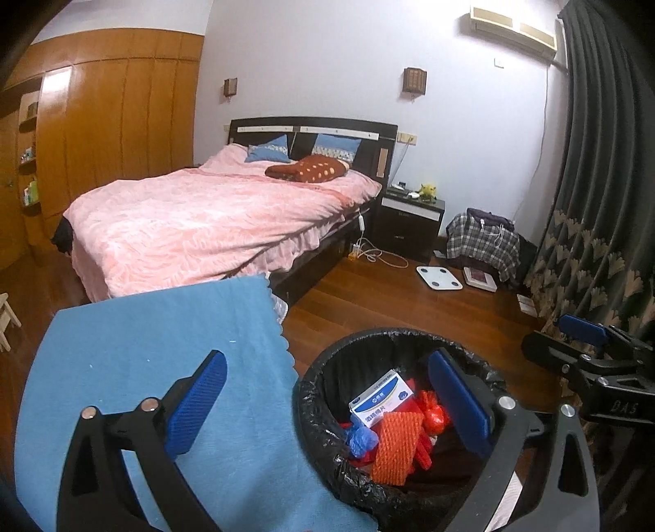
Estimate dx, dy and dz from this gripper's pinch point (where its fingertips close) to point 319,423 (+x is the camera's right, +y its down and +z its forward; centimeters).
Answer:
(-1.0, 14.1, 13.9)

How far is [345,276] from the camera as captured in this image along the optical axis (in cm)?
159.7

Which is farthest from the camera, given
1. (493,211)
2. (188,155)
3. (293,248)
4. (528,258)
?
(188,155)

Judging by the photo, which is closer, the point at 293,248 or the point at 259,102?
the point at 293,248

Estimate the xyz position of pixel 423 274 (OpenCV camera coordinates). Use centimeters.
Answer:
(68.8, -3.3, 170.4)

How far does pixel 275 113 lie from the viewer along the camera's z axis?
220.6 cm

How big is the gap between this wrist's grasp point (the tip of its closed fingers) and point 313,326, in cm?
107.0

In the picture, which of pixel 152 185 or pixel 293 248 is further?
pixel 152 185

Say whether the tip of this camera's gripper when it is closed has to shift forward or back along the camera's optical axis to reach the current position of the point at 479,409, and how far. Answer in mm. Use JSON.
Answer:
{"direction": "back", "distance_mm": 61}

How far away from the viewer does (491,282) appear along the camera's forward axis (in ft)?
5.453

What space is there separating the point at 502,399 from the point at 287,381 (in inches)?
13.08

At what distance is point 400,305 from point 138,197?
1647 mm

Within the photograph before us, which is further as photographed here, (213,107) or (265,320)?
(213,107)

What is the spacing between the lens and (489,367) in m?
0.360

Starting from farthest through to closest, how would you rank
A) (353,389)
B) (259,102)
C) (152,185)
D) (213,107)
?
(213,107), (259,102), (152,185), (353,389)

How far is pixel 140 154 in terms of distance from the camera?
217.8 cm

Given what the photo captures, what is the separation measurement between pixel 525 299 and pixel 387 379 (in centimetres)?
186.1

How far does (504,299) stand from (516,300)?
0.490 feet

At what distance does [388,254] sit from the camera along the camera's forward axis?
193.8 cm

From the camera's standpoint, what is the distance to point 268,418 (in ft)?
0.969

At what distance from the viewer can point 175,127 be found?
8.058 feet

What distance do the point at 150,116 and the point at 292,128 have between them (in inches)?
75.92

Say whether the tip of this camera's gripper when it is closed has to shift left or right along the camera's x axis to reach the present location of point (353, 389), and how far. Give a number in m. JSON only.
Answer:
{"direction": "right", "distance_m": 0.047}

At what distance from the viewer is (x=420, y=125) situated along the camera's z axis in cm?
172.3

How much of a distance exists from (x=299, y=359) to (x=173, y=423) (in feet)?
3.232

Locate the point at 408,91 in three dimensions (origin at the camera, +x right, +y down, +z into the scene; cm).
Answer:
(68.0, -158.2, 159.3)

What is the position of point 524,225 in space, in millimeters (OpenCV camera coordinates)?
(1689, -462, 1632)
